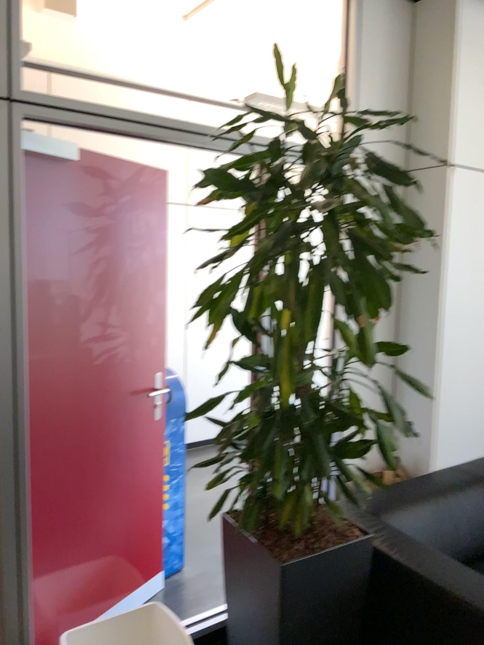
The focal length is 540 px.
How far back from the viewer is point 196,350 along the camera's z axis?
466 centimetres

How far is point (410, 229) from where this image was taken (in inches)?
64.8

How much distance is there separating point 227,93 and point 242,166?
3220 millimetres

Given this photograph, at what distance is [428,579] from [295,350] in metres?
0.92

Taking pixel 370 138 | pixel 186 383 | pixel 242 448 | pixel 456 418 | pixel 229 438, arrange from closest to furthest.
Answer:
pixel 242 448 → pixel 229 438 → pixel 370 138 → pixel 456 418 → pixel 186 383

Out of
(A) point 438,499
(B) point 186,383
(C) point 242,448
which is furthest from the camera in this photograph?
(B) point 186,383

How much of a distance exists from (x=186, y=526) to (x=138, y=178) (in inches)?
86.4

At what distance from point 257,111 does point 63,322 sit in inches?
42.9

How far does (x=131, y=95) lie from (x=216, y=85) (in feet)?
2.68

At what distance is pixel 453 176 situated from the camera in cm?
264

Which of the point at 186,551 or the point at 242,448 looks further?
the point at 186,551

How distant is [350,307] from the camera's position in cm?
176

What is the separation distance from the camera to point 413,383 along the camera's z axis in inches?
107

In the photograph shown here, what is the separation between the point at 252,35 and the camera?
14.9 ft

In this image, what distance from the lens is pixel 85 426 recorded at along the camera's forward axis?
2264 mm

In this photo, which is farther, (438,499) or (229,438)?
(438,499)

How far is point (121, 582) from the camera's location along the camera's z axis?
2508 mm

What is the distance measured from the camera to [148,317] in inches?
102

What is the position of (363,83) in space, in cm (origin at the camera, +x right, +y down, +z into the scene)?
(59, -111, 259)

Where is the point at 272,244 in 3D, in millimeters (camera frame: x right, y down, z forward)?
(97, -220, 1673)

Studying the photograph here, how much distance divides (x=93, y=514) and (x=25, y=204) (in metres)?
1.33

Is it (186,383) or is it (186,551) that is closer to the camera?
(186,551)

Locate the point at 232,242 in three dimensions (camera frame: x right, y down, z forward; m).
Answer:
(-0.03, -0.24, 1.76)
